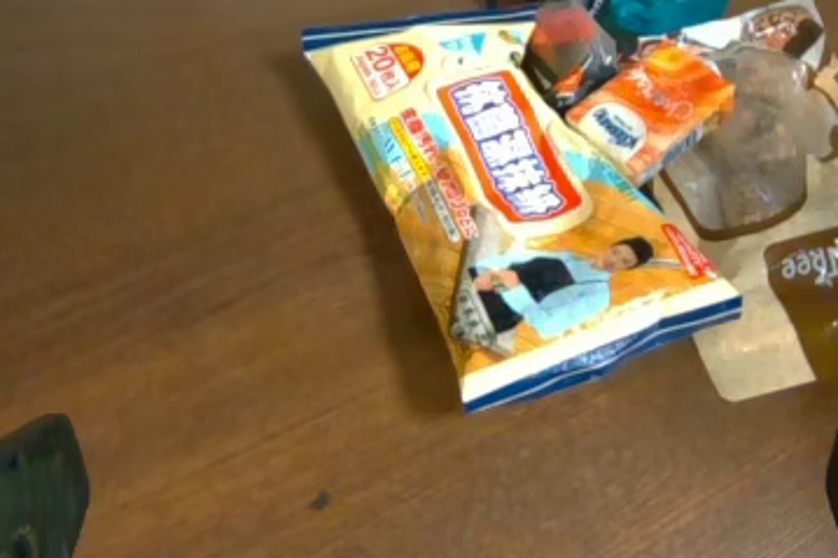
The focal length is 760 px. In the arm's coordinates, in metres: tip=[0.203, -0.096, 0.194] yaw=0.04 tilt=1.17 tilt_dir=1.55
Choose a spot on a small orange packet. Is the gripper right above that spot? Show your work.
Small orange packet: at (650, 113)
Where the gripper would land: below the image
Error right in the image ≈ 0.122 m
Error up in the image ≈ 0.248 m
Image right, in the arm's axes = (cos(yaw), sin(yaw)) = (cos(0.04), sin(0.04)) = (0.999, 0.040)
Image up, in the arm's axes = (-sin(yaw), cos(yaw)) = (-0.040, 0.999)
Move = error right * image right + error up * image up = 0.122 * (0.999, 0.040) + 0.248 * (-0.040, 0.999) = (0.112, 0.253) m
Target = tip + move = (0.203, -0.096) + (0.112, 0.253) = (0.315, 0.157) m
Length of the move = sqrt(0.112^2 + 0.253^2) = 0.277 m
Lined up (within 0.02 m)? 0.277 >= 0.02, so no
